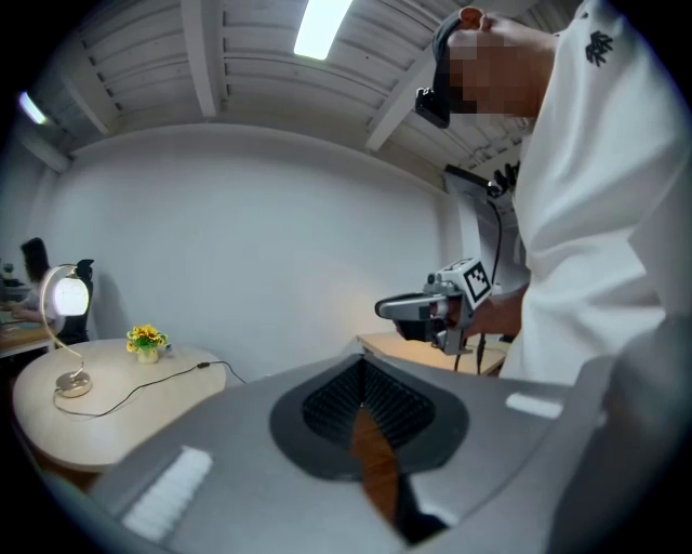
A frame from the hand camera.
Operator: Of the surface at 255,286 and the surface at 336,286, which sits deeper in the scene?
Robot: The more distant is the surface at 336,286.
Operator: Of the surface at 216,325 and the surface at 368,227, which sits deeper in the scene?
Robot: The more distant is the surface at 368,227.
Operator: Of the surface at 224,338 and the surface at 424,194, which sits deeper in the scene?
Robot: The more distant is the surface at 424,194.
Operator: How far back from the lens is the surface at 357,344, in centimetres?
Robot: Somewhere near 144 cm.
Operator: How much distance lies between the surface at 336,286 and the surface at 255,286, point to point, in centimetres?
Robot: Roughly 66 cm.
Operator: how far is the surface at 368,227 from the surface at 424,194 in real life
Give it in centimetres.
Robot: It comes to 99 cm.
